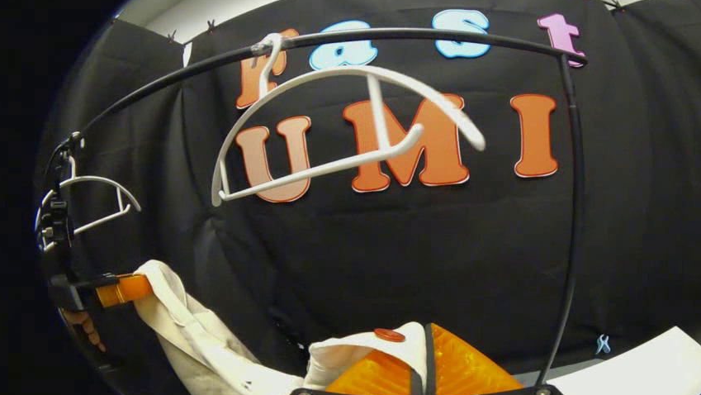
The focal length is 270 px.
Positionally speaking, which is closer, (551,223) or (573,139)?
(573,139)

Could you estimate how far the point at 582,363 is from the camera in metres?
0.733

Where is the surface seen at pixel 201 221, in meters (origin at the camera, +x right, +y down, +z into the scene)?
(-0.644, 0.105, 0.994)

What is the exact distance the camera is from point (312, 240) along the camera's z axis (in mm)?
992

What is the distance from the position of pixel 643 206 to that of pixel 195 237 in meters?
1.838

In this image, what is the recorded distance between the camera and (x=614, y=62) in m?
0.495

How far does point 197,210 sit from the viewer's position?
3.254 feet

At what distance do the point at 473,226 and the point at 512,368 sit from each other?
39.54 inches

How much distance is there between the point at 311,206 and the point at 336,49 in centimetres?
63.4

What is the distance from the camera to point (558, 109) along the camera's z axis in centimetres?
62.1

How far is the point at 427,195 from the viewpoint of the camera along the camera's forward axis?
82.5 cm

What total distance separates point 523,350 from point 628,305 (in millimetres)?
618

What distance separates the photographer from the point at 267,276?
107.7 cm

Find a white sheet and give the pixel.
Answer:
[632, 391]

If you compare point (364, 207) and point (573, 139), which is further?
point (364, 207)

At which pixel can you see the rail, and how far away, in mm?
(418, 35), 244 mm

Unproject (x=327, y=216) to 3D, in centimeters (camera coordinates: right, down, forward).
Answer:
(-8.5, 7.5, 95.3)

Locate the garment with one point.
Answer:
(211,358)

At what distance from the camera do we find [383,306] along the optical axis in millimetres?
992

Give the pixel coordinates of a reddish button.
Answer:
(389, 335)

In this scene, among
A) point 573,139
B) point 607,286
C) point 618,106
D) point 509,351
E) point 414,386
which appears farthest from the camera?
point 509,351
